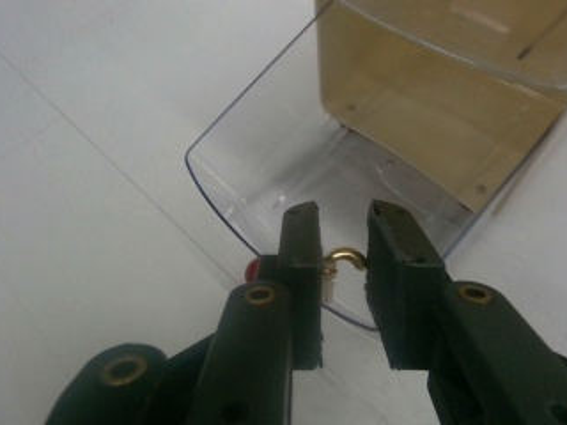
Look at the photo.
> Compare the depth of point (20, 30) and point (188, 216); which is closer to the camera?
Point (188, 216)
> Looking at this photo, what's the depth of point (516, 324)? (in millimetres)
Approx. 60 millimeters
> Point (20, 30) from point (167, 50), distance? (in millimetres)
Approx. 156 millimeters
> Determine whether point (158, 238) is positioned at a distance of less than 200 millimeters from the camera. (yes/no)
No
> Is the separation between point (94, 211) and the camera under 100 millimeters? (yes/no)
No
